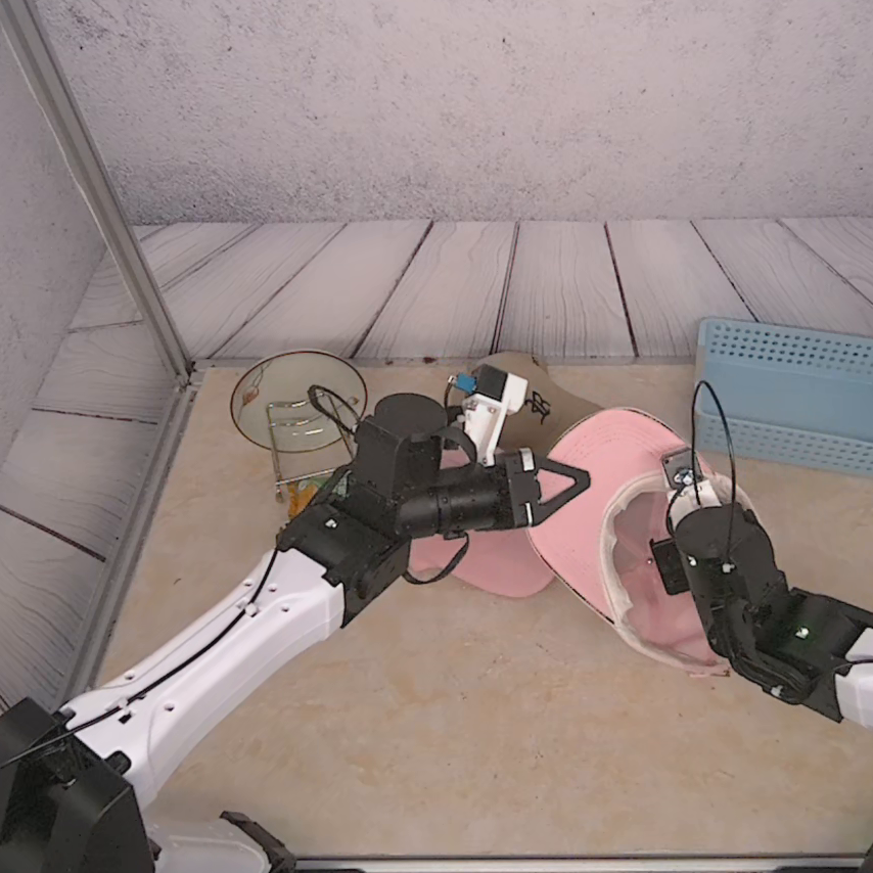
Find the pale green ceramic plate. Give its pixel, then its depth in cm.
(271, 404), 100.6 cm
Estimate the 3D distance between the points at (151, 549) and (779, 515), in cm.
84.9
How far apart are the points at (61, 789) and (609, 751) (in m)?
0.56
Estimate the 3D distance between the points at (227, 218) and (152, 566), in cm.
48.2
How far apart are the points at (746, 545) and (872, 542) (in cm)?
54.0
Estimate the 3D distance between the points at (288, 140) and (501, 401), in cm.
53.3
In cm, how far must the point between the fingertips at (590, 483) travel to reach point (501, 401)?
11.6
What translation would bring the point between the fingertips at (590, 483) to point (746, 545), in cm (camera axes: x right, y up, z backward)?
10.4, -3.6, 13.0
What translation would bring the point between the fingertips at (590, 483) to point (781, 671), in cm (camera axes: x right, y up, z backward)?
12.7, -12.9, 13.8
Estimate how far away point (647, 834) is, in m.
0.80
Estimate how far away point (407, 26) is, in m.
0.89
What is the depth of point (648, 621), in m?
0.79
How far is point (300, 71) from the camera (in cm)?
92.2
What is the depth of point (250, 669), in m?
0.50
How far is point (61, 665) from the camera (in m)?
0.95
